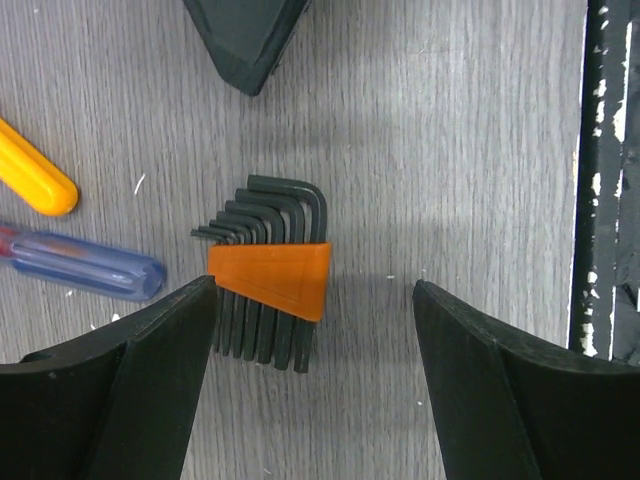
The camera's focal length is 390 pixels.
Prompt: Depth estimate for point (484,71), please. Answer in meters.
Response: About 0.146 m.

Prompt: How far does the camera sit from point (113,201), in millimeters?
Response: Looks like 169 mm.

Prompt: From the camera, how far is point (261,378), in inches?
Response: Close to 6.7 in.

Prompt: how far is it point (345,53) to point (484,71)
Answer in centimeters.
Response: About 5.3 cm apart.

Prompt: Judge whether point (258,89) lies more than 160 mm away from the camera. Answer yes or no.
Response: No

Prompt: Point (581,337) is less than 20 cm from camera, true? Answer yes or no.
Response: Yes

